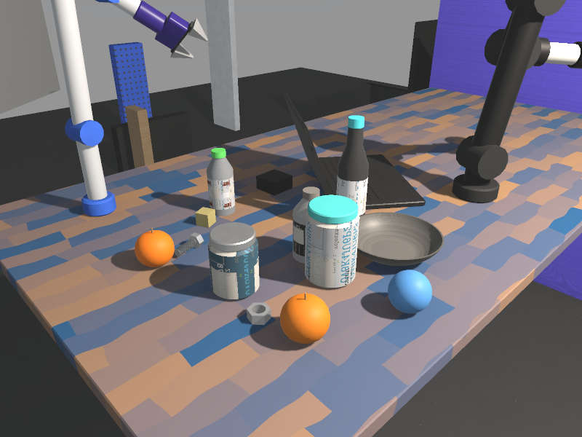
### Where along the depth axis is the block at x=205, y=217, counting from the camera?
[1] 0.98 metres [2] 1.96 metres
1

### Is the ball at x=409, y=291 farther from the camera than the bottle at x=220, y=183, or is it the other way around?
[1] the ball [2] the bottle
2

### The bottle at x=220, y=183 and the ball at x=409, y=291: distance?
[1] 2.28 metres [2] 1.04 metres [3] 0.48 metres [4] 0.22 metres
3

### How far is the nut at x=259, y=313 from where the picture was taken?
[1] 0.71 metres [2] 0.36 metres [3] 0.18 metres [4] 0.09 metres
1

